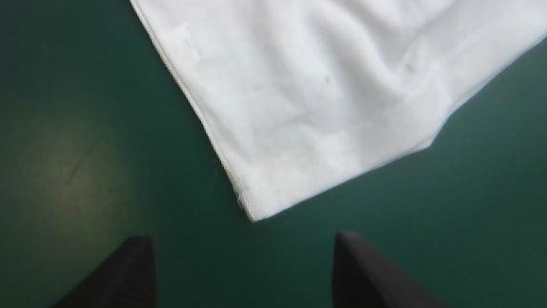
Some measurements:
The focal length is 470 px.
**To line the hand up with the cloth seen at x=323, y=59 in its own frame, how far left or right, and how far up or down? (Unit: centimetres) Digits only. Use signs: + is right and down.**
[3.8, -3.2]

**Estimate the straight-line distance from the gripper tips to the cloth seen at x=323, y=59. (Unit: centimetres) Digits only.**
12.8

